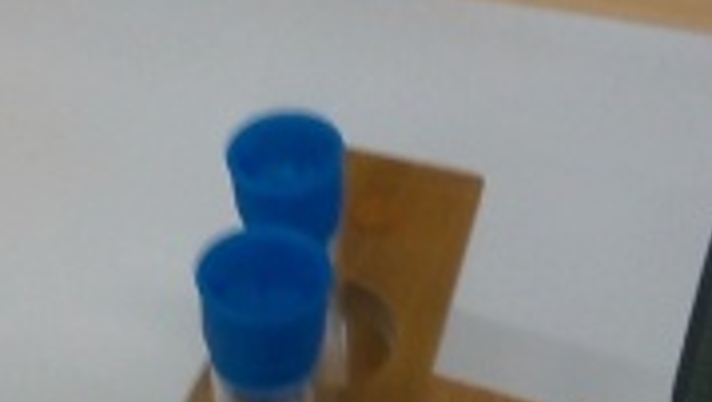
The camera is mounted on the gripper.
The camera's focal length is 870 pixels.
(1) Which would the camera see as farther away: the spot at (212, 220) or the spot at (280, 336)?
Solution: spot at (212, 220)
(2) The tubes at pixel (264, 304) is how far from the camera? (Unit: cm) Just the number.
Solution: 10.1
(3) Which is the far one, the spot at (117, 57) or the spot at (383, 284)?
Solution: spot at (117, 57)
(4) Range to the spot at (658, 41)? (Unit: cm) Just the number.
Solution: 35.7
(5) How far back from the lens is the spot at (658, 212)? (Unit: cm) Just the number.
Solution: 29.2
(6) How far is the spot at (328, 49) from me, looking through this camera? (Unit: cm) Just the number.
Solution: 34.9
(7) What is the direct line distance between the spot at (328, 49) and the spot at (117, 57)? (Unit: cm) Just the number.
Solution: 8.5
